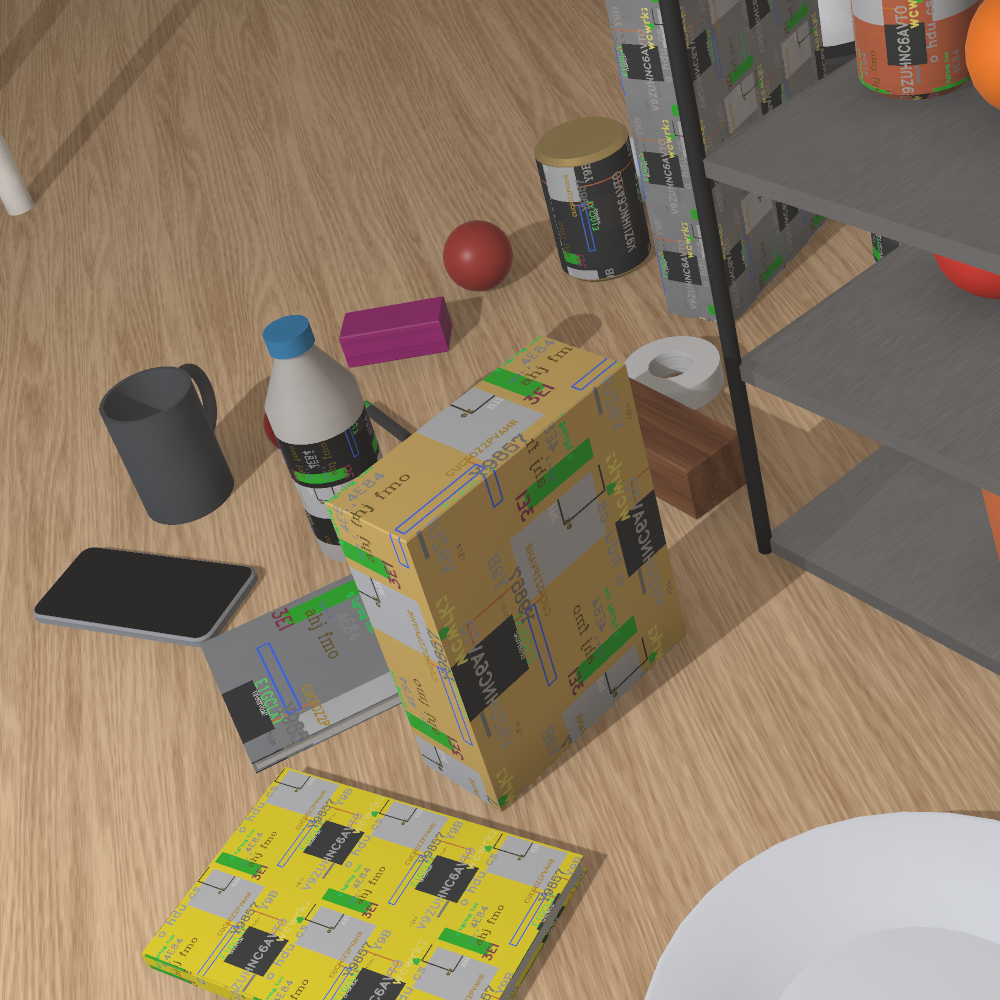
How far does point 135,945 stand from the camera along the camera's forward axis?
0.885 metres

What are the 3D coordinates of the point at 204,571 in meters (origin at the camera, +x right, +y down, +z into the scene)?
(-0.201, 0.049, 1.115)

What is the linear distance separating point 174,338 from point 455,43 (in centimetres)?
54.7

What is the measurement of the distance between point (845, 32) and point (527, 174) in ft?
1.001

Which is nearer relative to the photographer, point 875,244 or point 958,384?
point 958,384

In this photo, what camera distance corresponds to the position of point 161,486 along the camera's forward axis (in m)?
1.158

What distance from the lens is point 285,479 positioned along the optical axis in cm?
119.2

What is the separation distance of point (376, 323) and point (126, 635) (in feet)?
1.083

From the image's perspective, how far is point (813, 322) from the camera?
3.084 ft

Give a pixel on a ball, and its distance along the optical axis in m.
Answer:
(477,255), 1.294 m

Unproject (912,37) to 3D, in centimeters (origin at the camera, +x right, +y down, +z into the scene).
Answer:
(20.5, -23.0, 81.4)

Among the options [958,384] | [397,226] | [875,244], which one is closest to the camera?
[958,384]

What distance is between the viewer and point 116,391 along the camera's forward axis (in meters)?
1.168

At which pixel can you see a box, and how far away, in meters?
(514, 566), 0.839 meters

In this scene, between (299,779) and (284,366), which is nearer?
(299,779)

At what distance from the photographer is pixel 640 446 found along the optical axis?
88.2cm

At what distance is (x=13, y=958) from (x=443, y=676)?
29.2 cm

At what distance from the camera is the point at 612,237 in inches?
50.15

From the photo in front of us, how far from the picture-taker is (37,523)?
122.3cm
